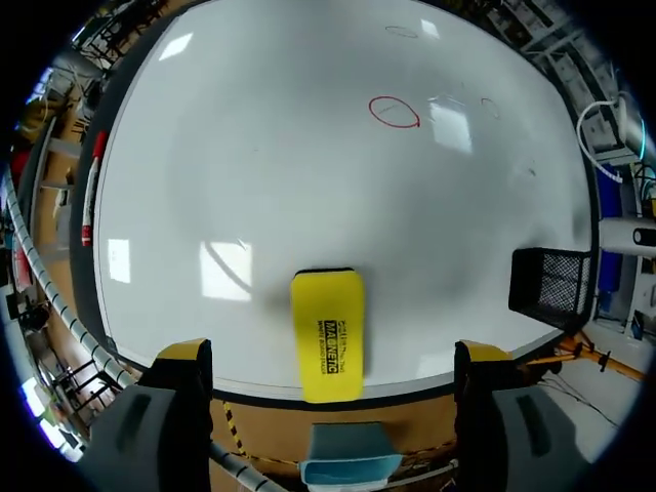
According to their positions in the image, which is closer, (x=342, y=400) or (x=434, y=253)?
(x=342, y=400)

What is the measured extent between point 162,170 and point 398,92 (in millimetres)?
240

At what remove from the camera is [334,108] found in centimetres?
15.9

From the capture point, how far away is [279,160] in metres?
0.16

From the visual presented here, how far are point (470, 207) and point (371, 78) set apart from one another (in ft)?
0.52

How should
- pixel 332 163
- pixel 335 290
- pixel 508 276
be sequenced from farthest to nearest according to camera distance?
pixel 508 276, pixel 332 163, pixel 335 290

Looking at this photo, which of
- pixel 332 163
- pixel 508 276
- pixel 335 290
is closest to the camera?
pixel 335 290

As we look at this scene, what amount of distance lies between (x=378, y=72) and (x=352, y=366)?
0.27 m

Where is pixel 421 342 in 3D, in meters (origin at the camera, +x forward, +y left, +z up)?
(0.178, -0.083, -0.086)

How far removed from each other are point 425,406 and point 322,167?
0.29 m

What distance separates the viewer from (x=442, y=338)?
18.0cm

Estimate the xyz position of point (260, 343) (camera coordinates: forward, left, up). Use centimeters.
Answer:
(16.6, 6.2, -8.0)

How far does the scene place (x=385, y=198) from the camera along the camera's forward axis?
167mm

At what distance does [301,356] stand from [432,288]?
4.82 inches

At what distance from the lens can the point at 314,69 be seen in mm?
154

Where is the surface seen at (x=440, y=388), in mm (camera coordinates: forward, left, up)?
(189, -123, -159)

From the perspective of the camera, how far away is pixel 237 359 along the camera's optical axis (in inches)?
6.50

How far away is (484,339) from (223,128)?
0.34 metres

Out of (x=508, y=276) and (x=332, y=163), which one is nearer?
(x=332, y=163)

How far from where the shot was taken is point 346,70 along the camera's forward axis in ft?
0.51

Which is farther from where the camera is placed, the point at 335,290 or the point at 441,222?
the point at 441,222

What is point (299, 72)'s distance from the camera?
0.15m

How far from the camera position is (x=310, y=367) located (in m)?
0.14
